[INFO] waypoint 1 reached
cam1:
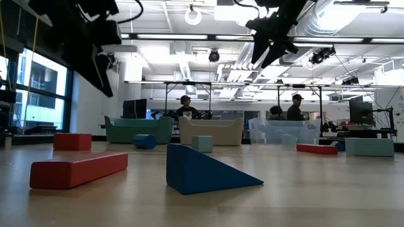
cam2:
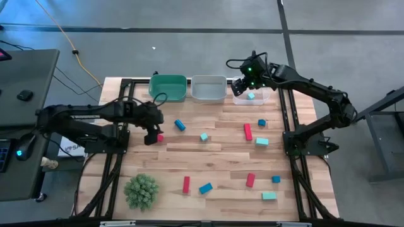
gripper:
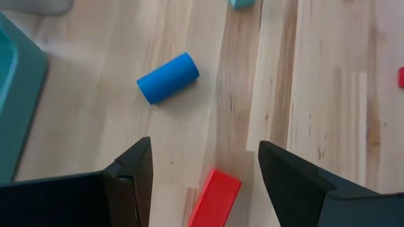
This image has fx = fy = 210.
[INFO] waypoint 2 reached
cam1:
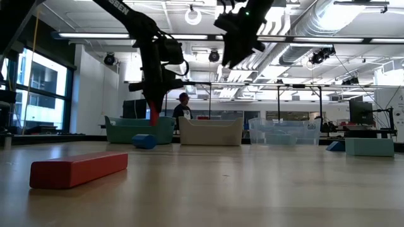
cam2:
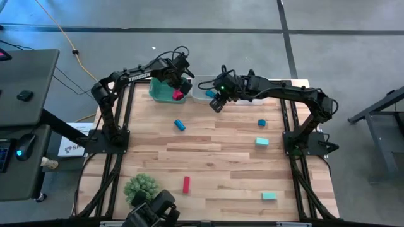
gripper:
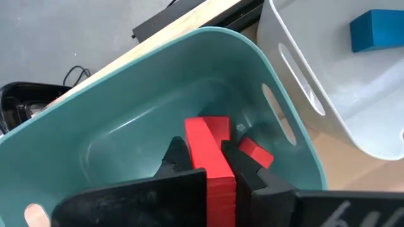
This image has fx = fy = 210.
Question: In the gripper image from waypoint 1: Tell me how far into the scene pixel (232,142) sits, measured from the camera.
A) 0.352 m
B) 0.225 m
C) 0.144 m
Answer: B)

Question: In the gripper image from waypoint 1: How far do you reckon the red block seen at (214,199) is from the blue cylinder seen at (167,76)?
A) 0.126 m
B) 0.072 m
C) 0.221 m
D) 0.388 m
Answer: A)

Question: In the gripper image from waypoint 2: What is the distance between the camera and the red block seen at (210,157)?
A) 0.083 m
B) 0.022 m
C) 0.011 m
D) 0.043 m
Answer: A)

